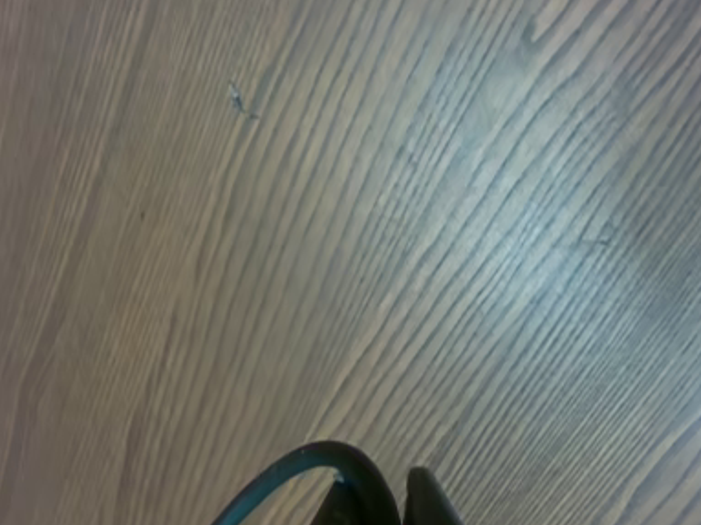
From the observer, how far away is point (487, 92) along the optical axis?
0.951ft

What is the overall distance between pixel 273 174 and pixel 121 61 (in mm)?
122

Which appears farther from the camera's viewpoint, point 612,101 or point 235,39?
point 235,39

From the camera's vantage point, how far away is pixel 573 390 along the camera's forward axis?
302 millimetres

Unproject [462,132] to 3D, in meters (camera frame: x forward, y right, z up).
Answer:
(0.299, 0.057, 0.066)

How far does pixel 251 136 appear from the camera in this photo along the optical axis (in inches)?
13.78

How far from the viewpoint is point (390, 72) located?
0.308 metres

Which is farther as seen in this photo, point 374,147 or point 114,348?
point 114,348

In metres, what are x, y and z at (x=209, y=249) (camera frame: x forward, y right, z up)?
(0.379, -0.087, 0.008)

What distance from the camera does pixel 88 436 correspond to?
18.22 inches

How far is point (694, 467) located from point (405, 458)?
158 millimetres

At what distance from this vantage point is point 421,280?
1.065ft

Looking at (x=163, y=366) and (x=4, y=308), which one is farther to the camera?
(x=4, y=308)

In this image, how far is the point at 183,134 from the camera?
369mm

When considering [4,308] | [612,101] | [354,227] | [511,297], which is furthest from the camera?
[4,308]

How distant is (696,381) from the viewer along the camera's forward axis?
276 mm

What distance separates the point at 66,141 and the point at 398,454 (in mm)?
295

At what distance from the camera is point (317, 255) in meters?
0.348

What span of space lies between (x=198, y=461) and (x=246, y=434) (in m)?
0.050

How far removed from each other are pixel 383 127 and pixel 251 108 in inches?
3.19

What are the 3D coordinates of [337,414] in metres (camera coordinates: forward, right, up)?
(0.365, -0.007, -0.094)

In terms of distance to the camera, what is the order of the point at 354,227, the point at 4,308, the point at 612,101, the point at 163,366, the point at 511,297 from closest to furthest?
the point at 612,101 < the point at 511,297 < the point at 354,227 < the point at 163,366 < the point at 4,308

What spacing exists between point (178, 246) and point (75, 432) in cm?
19.1
